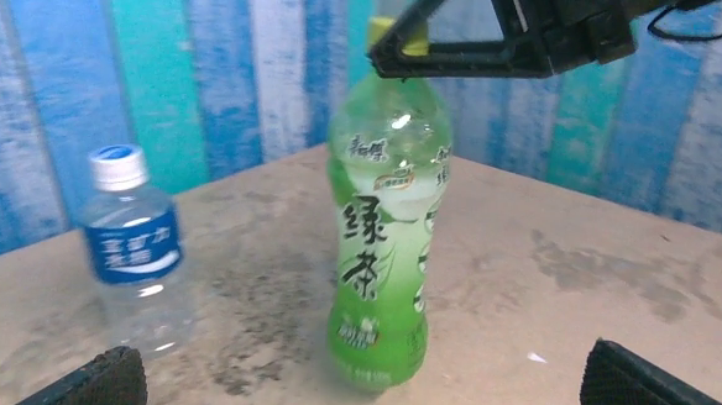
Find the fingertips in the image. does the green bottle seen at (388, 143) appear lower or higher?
higher
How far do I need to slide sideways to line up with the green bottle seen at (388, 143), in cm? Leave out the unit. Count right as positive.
+1.3
